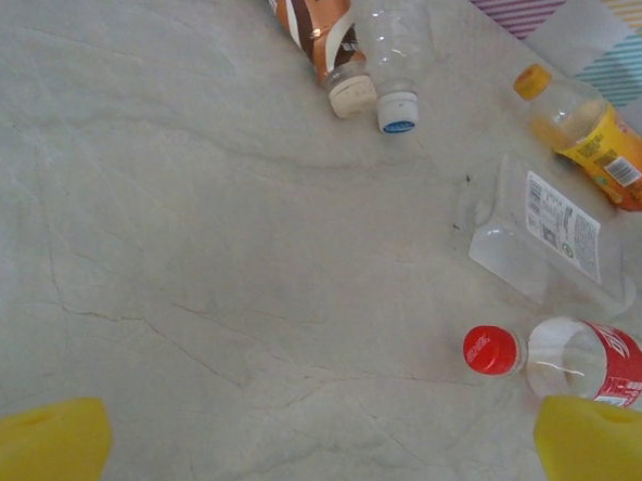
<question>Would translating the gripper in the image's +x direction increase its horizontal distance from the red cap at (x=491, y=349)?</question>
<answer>no</answer>
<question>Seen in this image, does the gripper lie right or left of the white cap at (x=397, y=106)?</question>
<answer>left</answer>
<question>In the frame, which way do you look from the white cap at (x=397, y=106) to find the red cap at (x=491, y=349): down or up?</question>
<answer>down</answer>
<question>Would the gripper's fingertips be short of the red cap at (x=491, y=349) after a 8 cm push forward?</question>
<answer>yes</answer>
